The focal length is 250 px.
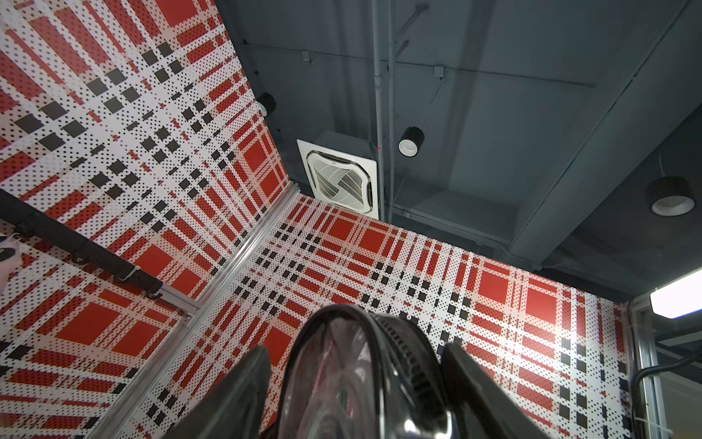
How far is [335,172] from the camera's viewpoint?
109.86 inches

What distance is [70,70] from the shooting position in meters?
0.38

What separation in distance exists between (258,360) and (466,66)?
2.69 m

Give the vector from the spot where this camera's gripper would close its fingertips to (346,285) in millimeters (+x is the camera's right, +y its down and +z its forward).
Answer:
(-22, 136, 624)

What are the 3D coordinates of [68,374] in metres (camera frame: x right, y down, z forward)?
(-0.579, 0.296, 0.498)

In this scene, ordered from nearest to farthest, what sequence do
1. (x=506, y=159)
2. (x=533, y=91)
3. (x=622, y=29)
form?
1. (x=622, y=29)
2. (x=533, y=91)
3. (x=506, y=159)

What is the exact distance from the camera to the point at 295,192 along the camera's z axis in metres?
0.94

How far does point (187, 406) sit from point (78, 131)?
1.960ft

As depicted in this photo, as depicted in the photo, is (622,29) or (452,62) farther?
(452,62)

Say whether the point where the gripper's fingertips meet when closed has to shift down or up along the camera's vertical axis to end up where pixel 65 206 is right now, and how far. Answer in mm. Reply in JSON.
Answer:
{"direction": "up", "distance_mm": 68}

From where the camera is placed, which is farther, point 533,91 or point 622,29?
point 533,91

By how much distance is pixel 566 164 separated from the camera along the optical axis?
1.89m

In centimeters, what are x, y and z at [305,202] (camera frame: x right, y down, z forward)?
(-18.1, -5.0, 92.1)

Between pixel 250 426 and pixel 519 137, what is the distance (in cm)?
292.8

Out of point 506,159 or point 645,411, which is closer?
point 645,411

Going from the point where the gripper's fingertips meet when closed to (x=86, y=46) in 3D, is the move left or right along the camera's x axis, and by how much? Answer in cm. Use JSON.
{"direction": "left", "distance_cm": 42.0}

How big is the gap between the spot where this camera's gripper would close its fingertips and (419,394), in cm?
2.6

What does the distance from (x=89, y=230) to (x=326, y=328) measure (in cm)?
60.1

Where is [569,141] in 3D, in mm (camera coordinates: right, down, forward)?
(1758, -578, 2018)

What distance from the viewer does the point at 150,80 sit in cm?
47.0

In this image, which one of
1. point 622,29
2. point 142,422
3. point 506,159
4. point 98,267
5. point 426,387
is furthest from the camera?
point 506,159

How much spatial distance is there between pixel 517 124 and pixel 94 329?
9.643 ft

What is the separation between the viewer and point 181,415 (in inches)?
23.22

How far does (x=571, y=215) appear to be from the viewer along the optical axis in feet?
6.88

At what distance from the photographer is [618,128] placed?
1546mm

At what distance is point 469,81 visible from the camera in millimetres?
2278

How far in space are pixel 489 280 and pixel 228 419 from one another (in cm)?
73.7
